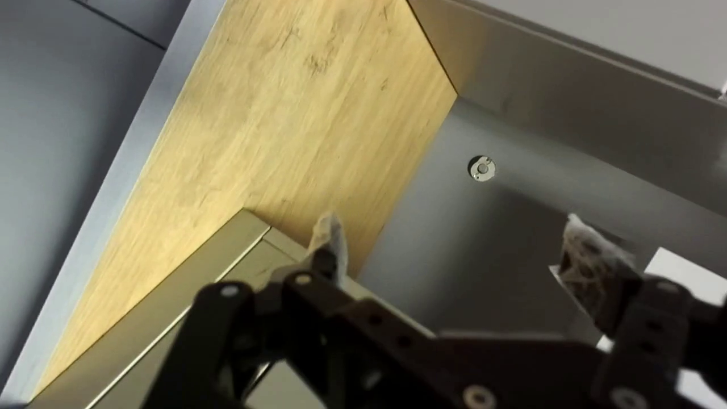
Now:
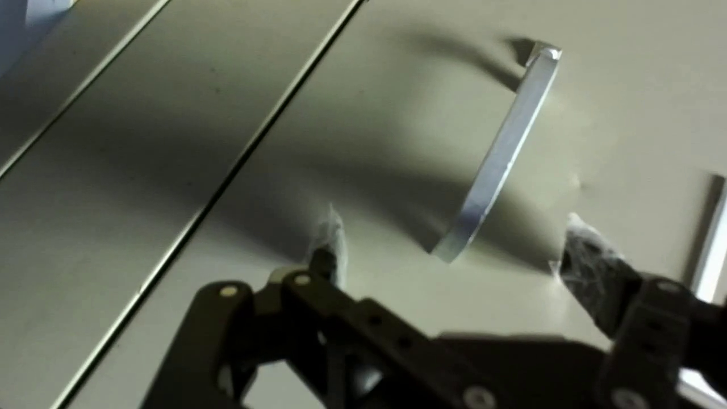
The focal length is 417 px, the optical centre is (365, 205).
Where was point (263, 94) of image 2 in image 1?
out of view
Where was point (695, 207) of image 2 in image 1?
out of view
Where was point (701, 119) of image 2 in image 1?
out of view
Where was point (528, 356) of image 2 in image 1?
on the gripper
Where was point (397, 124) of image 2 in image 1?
out of view
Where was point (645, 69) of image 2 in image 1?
out of view
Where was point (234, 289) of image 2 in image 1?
on the gripper
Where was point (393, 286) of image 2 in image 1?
out of view
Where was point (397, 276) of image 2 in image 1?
out of view
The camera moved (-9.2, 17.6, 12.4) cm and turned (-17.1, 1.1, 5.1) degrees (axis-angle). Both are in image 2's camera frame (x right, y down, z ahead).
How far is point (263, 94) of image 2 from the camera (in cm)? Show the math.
In image 1: out of view, so can't triangulate
Depth by eye ≈ 19.2 cm
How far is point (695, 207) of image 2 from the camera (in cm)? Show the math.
In image 1: out of view, so can't triangulate
Depth by eye ≈ 18.2 cm
